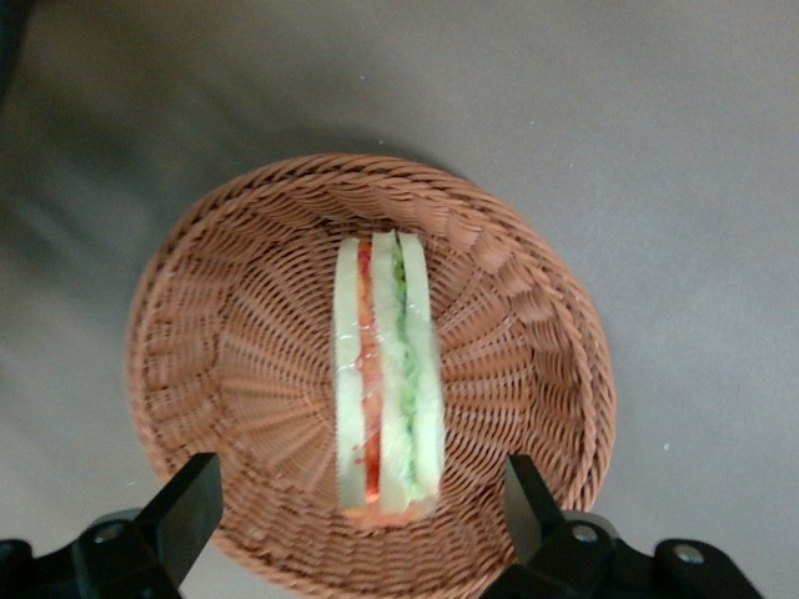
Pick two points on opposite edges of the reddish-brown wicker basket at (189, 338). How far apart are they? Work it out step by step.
Actual size ≈ 28.5 cm
Opposite edges: (127, 376), (612, 376)
Size in pixels = 612 - 127 = 485 px
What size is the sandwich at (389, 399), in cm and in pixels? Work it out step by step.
Actual size ≈ 15.1 cm
Opposite edges: (384, 232), (393, 524)
Size in pixels = √((393 - 384)² + (524 - 232)²) = 292 px
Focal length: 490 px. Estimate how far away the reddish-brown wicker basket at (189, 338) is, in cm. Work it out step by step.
Depth = focal length × actual size / size in pixels = 490 × 28.5 / 485 = 28.8 cm
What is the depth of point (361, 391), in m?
0.224
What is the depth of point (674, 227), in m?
0.276
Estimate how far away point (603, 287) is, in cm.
29.1
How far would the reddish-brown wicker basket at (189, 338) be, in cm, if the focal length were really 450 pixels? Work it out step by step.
Depth = focal length × actual size / size in pixels = 450 × 28.5 / 485 = 26.4 cm
